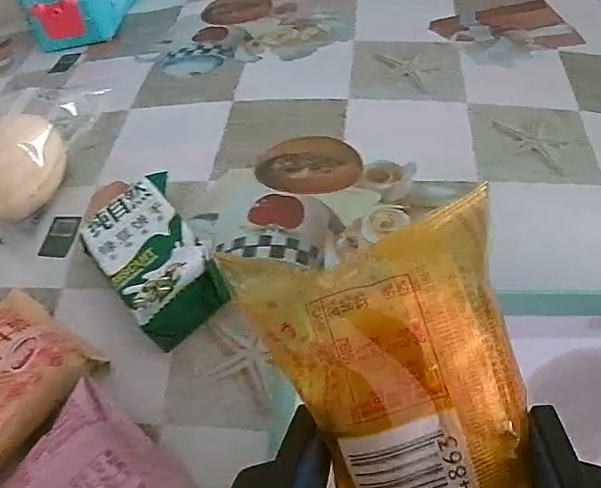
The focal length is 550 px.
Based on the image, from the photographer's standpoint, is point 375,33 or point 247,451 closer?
point 247,451

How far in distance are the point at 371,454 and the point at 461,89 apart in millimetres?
249

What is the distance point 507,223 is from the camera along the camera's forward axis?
0.24 m

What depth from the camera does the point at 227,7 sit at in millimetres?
378

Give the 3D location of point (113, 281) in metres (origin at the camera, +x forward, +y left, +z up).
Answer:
(0.218, 0.078, -0.014)

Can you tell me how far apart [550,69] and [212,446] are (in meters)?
0.28

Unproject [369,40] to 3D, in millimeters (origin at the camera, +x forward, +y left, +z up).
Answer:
(334, -40, 131)

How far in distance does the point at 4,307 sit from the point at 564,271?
249 millimetres

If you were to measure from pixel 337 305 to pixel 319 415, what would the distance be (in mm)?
23

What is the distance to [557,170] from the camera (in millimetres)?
253

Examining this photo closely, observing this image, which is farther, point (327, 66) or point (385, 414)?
point (327, 66)

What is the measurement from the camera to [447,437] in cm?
9.6

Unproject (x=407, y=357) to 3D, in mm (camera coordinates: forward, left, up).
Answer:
(99, -20, -21)

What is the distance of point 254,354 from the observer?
8.58 inches

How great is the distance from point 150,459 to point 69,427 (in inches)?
1.23

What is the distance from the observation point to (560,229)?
0.763ft

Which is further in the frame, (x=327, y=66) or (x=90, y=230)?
(x=327, y=66)

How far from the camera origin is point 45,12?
34.9cm

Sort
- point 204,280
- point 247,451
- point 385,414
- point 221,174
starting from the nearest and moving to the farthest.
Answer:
point 385,414 → point 247,451 → point 204,280 → point 221,174

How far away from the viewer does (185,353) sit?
0.727ft

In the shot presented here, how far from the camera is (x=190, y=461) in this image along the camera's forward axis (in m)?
0.20

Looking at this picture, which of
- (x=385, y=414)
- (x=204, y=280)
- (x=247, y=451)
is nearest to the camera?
(x=385, y=414)

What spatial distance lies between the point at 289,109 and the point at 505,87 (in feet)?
0.41
